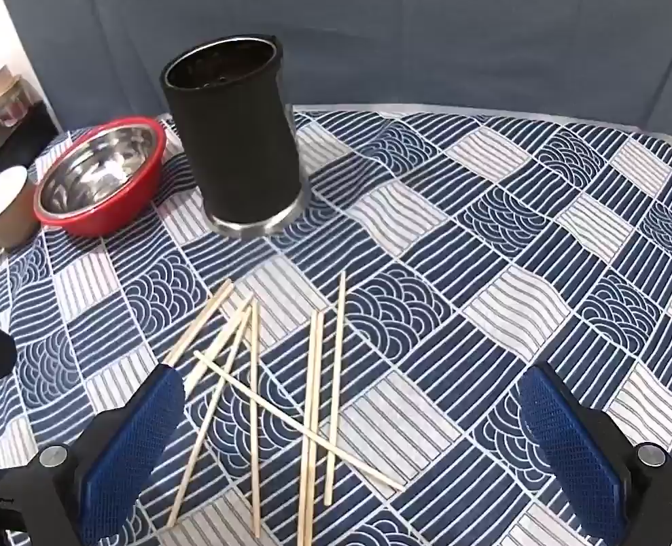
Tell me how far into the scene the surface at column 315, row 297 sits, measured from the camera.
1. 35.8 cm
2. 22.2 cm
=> 1
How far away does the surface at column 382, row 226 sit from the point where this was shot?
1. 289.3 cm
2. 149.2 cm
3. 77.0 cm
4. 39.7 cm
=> 4
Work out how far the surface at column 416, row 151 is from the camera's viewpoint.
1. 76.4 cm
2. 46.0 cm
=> 2
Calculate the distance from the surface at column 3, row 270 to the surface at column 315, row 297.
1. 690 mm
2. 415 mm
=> 2
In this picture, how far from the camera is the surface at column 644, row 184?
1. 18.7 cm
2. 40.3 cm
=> 2
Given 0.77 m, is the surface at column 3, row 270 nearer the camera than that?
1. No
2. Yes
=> 2
